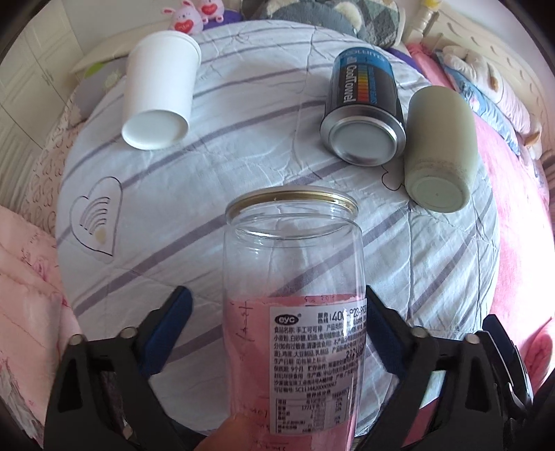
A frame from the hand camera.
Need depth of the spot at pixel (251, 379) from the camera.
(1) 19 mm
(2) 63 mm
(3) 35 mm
2
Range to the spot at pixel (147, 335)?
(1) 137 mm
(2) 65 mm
2
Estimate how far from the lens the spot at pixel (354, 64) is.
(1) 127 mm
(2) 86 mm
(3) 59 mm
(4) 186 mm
1
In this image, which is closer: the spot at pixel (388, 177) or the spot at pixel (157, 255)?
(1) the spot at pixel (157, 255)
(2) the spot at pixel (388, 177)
1
